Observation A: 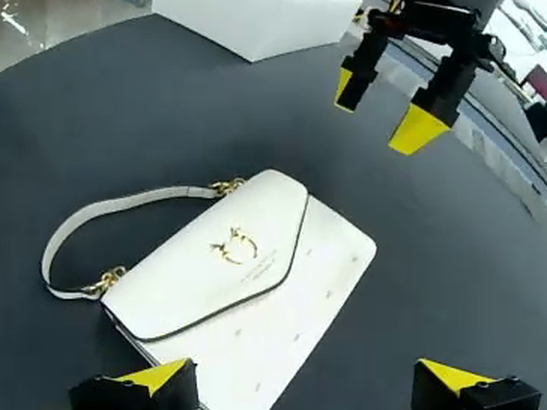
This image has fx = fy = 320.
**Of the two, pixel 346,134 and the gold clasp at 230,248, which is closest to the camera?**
The closer one is the gold clasp at 230,248.

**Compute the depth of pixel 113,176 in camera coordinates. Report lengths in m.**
That's 0.310 metres.

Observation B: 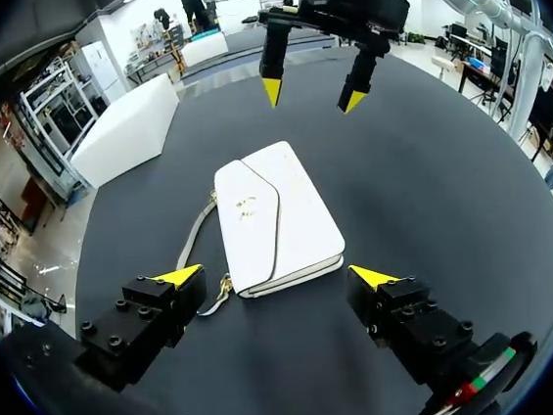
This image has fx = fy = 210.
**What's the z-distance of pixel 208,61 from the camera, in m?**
Pixel 208,61 sits about 1.090 metres away.

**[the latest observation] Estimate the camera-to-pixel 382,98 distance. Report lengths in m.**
About 0.464 metres.

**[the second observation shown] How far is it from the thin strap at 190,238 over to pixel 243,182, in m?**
Straight line: 0.133 metres.

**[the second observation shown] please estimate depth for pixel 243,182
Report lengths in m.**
About 0.301 metres from the camera.

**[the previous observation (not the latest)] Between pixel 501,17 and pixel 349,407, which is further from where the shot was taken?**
Pixel 501,17 is farther.

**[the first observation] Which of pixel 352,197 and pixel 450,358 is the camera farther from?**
Pixel 352,197, by depth.

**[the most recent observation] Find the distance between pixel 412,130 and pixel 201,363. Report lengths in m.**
approx 0.588 metres

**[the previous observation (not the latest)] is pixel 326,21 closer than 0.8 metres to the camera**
yes

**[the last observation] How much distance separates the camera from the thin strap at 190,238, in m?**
I'd estimate 0.326 metres.

